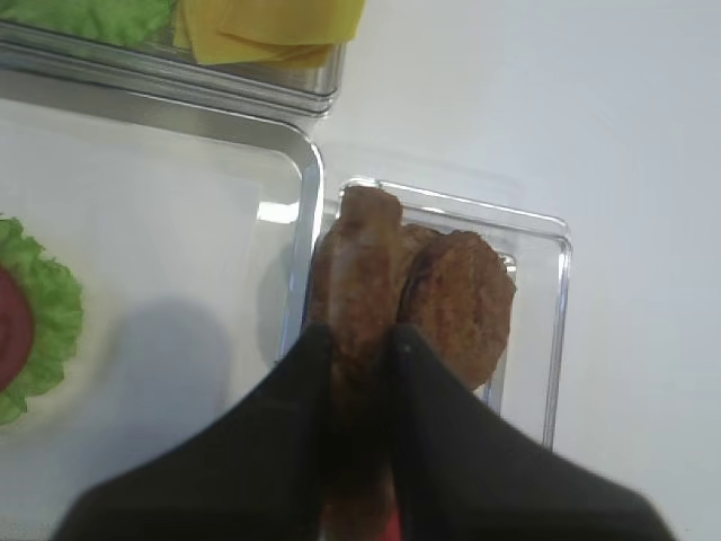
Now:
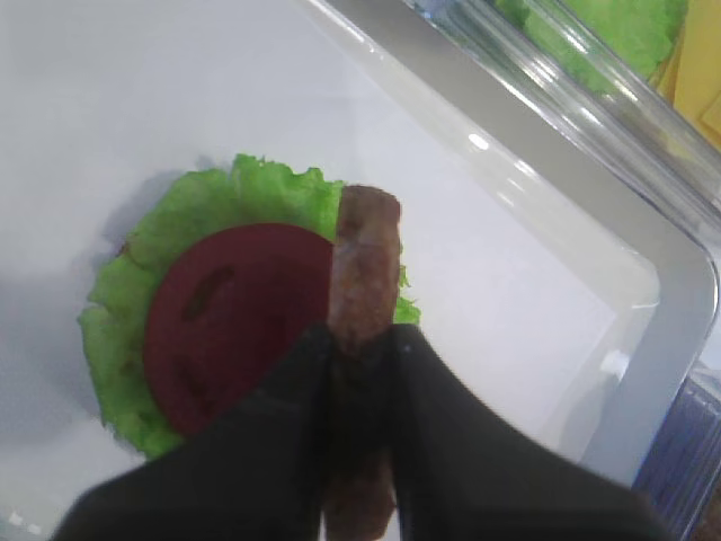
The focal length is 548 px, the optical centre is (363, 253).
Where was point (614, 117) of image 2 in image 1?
[110, 64]
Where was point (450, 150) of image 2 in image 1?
[61, 136]
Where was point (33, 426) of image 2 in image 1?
out of view
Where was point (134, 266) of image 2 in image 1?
out of view
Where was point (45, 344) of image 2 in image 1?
out of view
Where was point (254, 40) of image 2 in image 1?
out of view
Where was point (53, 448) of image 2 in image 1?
out of view
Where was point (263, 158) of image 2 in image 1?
out of view
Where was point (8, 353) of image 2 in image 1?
out of view
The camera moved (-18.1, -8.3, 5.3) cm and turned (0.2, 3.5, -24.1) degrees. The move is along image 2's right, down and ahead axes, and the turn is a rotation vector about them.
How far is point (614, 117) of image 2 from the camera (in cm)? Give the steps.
Same point in image 1: (110, 64)
Lens distortion: small
Corrected for the turn = (110, 64) rotated by (-0.2, -3.5, 24.1) degrees = (172, -35)
Shift in x = 172 - 614 = -442 px
Pixels from centre = 172 - 363 = -191 px
Depth = (focal length * move right - pixels from centre * move ahead) / shift = (548 * (-18.1) - (-191) * 5.3) / (-442) = (-9918.8 - (-1012.3)) / (-442) = -8906.5 / (-442) = 20.2 cm
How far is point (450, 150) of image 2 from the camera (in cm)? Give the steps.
Same point in image 1: (61, 136)
Lens distortion: small
Corrected for the turn = (61, 136) rotated by (-0.2, -3.5, 24.1) degrees = (94, 10)
Shift in x = 94 - 450 = -356 px
Pixels from centre = 94 - 363 = -269 px
Depth = (focal length * move right - pixels from centre * move ahead) / shift = (548 * (-18.1) - (-269) * 5.3) / (-356) = (-9918.8 - (-1425.7)) / (-356) = -8493.1 / (-356) = 23.9 cm
